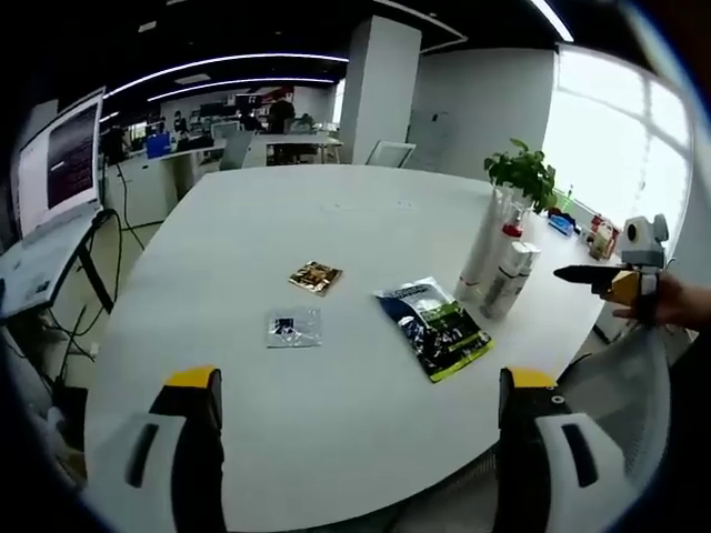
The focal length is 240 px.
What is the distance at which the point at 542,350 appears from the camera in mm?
270

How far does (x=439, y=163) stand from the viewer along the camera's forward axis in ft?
9.99

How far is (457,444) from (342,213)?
21.03 inches

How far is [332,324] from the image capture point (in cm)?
28.9

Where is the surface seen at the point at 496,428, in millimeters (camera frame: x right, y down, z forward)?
(149, 178, 179)

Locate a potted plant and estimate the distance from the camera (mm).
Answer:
[524, 172], 756 mm

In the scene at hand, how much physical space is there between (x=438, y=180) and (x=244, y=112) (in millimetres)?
4610

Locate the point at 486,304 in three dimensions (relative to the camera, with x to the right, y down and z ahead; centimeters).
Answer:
(19.5, 6.0, 32.3)

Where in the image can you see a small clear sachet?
(292,327)

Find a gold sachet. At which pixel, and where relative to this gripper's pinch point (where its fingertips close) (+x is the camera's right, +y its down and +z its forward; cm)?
[316, 277], offset (-6.6, -3.3, 23.7)

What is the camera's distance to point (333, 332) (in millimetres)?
279

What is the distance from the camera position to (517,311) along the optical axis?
1.125 feet

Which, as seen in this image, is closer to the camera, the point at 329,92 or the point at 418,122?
the point at 418,122

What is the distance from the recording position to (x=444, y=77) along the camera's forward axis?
2.49 metres

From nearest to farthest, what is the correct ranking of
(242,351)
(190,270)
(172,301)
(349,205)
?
(242,351) < (172,301) < (190,270) < (349,205)

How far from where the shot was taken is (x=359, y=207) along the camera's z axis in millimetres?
633

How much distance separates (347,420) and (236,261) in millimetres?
313

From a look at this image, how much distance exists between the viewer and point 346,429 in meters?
0.18

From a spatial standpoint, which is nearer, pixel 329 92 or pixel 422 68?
pixel 422 68

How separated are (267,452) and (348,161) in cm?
306.3
